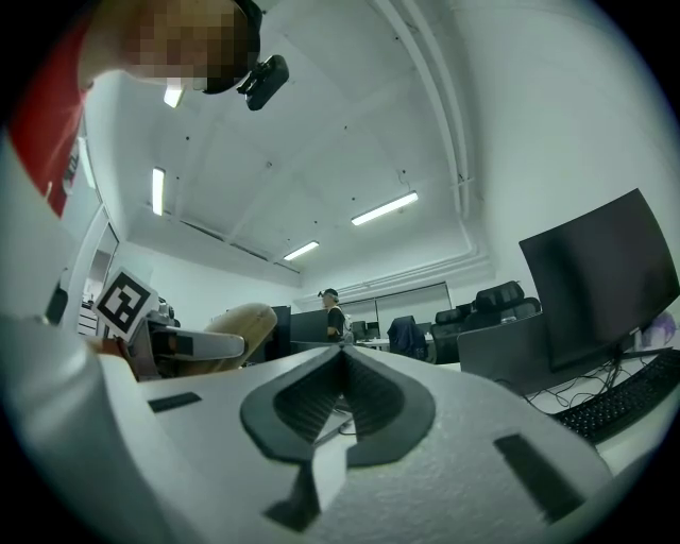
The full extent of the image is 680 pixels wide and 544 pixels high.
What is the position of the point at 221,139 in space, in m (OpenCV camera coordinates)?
(-1.723, -1.862, 1.602)

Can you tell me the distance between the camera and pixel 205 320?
3.01 meters

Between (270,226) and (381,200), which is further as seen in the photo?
(270,226)

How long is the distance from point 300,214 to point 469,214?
3.57 m

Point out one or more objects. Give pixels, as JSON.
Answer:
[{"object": "glasses case", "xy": [231, 323]}]

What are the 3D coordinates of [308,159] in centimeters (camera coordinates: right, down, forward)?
(-50.2, -168.0, 216.6)

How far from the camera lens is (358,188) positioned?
2.77 metres

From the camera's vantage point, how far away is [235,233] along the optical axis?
3517 mm

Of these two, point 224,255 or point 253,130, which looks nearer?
point 253,130

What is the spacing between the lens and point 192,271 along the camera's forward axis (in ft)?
10.01

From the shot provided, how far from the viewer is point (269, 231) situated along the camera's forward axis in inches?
149.43

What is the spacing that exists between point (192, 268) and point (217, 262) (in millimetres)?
654

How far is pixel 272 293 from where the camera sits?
4737 millimetres

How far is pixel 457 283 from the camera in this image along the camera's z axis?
9.322ft

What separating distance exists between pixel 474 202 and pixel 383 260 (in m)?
2.36

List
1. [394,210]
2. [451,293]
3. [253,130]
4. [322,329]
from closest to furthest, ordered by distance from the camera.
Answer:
[322,329] < [253,130] < [451,293] < [394,210]

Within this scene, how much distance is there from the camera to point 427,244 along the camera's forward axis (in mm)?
3278

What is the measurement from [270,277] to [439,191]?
5.07 metres
